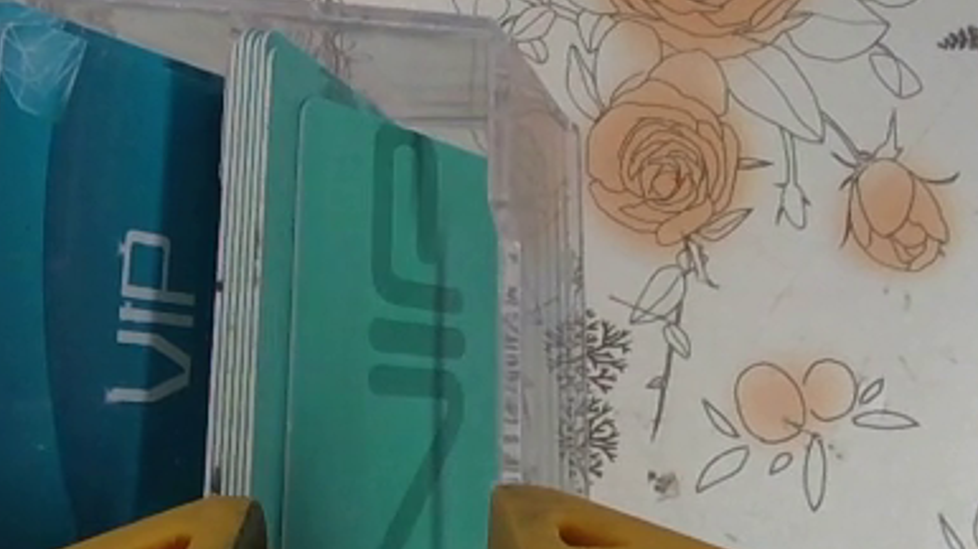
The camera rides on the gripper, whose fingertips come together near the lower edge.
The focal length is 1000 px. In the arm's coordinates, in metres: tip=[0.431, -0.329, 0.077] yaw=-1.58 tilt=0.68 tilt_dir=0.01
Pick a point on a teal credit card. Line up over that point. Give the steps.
Teal credit card: at (397, 385)
Where the gripper would land: (380, 513)
Offset right in the image: about 0.002 m
Offset up in the image: about 0.016 m
Image right, in the arm's axes = (cos(yaw), sin(yaw)) = (cos(-1.58), sin(-1.58)) = (-0.009, -1.000)
Image up, in the arm's axes = (-sin(yaw), cos(yaw)) = (1.000, -0.009)
Move = offset right * image right + offset up * image up = 0.002 * (-0.009, -1.000) + 0.016 * (1.000, -0.009) = (0.016, -0.002) m
New position = tip + move = (0.431, -0.329) + (0.016, -0.002) = (0.447, -0.331) m
Distance to move = sqrt(0.016^2 + (-0.002)^2) = 0.016 m
Lined up before the move (within 0.02 m)? 0.016 < 0.02, so yes
